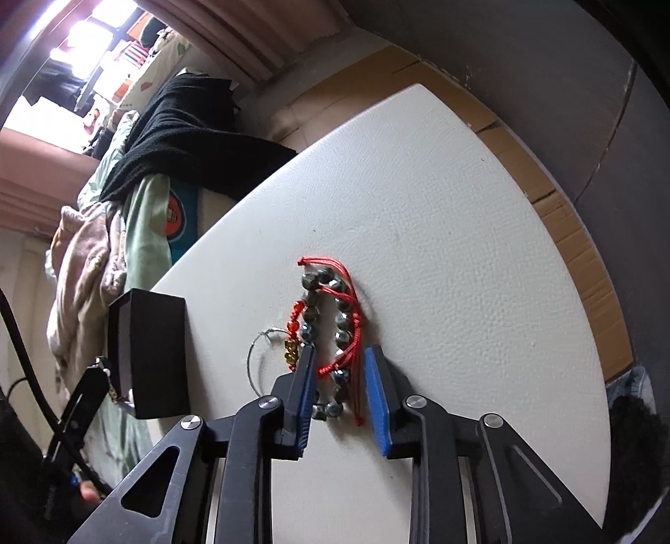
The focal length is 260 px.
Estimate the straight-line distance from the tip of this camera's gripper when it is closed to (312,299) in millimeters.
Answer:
35

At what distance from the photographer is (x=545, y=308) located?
0.282 ft

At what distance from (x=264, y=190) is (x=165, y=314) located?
0.459 feet

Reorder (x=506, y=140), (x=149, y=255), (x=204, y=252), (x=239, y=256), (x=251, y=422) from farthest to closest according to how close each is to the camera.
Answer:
(x=506, y=140)
(x=149, y=255)
(x=204, y=252)
(x=239, y=256)
(x=251, y=422)

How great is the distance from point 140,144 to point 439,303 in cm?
74.4

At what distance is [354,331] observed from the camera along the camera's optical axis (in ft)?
0.42

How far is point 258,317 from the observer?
165mm

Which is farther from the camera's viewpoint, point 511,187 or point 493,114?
point 493,114

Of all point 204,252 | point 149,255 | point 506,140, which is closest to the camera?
point 204,252

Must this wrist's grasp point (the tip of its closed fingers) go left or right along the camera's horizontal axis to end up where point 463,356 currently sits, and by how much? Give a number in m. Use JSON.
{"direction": "right", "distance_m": 0.054}

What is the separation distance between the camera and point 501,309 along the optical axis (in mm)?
97

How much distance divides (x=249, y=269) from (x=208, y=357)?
8.3 centimetres

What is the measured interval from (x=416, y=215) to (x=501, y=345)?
0.07m

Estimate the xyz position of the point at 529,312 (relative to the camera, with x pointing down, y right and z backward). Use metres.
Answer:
(0.011, 0.083, -0.090)

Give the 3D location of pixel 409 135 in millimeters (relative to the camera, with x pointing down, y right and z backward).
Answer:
(-91, 42, -131)

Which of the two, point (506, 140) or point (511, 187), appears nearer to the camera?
point (511, 187)

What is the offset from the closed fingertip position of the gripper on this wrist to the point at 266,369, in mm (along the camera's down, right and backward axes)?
(16, -47, -26)

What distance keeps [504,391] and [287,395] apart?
92 mm

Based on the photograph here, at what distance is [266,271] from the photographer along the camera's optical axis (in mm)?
168

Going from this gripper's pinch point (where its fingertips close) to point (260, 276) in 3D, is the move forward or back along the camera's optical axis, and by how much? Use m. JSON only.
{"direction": "forward", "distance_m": 0.041}

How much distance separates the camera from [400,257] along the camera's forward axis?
125 millimetres

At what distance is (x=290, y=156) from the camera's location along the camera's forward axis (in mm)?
779

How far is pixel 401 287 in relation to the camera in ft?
0.40

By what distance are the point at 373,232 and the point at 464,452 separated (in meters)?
0.11

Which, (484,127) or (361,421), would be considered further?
(484,127)

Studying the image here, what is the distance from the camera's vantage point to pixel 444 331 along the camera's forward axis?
109mm

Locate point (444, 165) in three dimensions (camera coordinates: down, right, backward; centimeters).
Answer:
(-6.5, 5.6, -11.9)
